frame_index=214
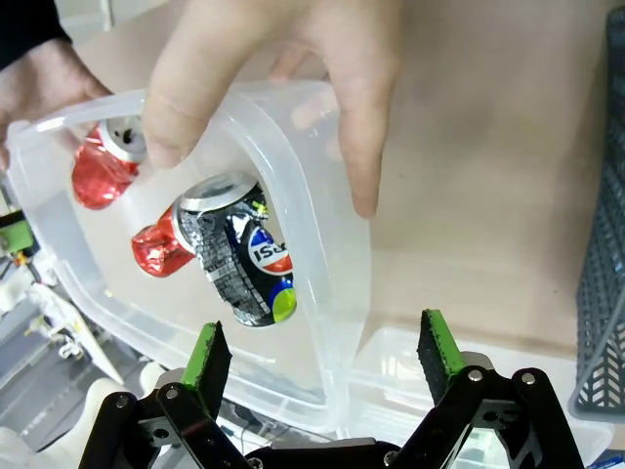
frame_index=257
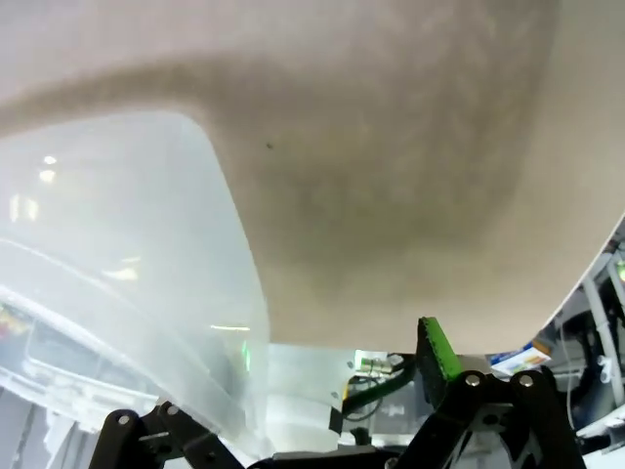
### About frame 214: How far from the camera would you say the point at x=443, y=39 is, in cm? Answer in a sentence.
In camera coordinates, the point at x=443, y=39 has a depth of 22.5 centimetres.

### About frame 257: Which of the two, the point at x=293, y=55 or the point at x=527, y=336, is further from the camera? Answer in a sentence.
Seen from the camera, of the point at x=293, y=55 and the point at x=527, y=336 the further one is the point at x=527, y=336.

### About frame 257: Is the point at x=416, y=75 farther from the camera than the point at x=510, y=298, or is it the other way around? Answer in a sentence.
Of the point at x=416, y=75 and the point at x=510, y=298, the camera is farther from the point at x=510, y=298.

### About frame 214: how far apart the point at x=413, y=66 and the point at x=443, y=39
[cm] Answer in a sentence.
The point at x=443, y=39 lies at a distance from the point at x=413, y=66 of about 3.4 centimetres.

